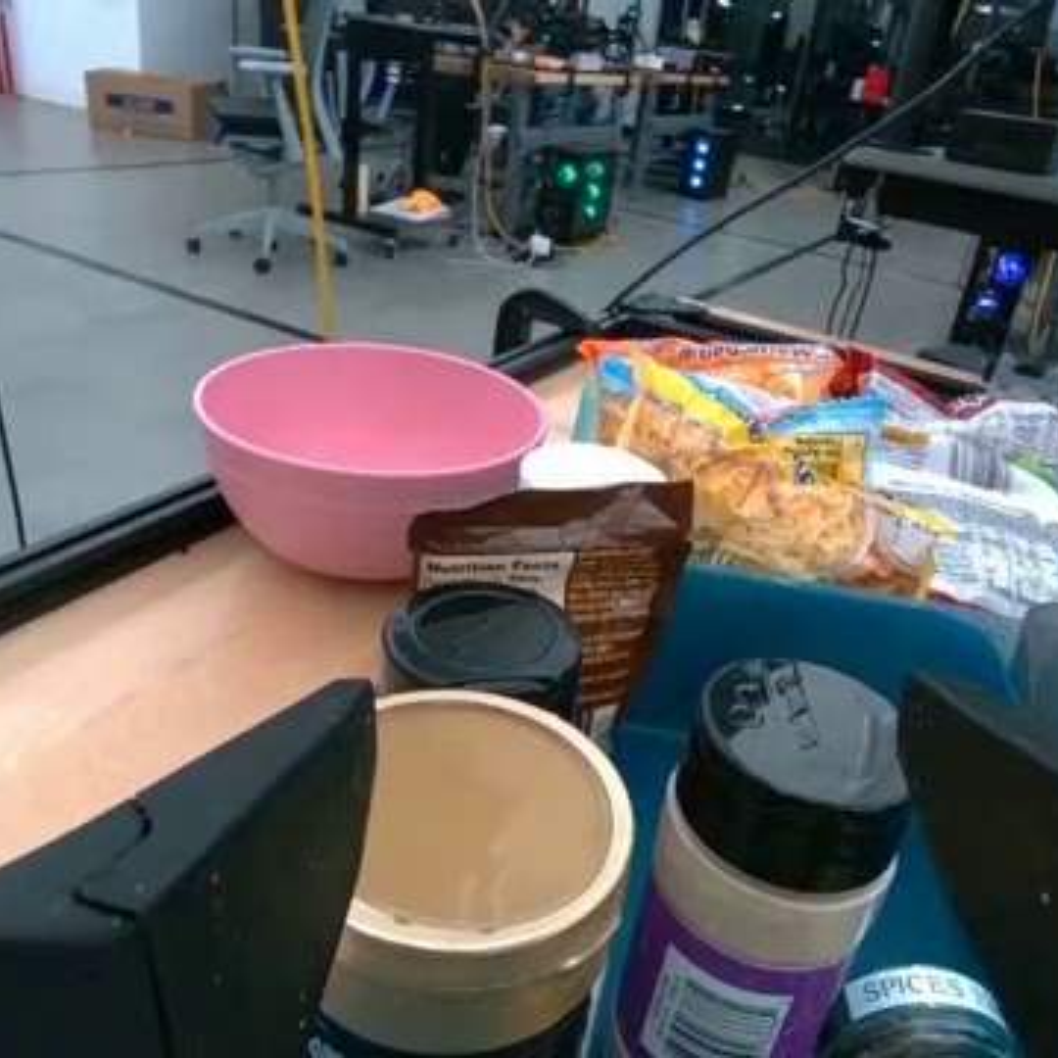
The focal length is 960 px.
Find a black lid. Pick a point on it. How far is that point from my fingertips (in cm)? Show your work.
Where the fingertips would meet: pixel (631, 706), depth ≈ 11.0 cm
Black lid: pixel (792, 789), depth ≈ 16.6 cm
Forward = object depth − fingertip depth = 16.6 − 11.0 = 5.6 cm
Right of the fingertips ≈ 3.3 cm
Down from the fingertips ≈ 2.4 cm
Distance = √(forward² + right² + down²) = √(5.6² + 3.3² + 2.4²) = 6.9 cm
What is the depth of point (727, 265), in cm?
500.4
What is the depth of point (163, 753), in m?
0.32
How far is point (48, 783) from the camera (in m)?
0.30
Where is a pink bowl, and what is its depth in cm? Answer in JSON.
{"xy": [368, 436], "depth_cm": 47.5}
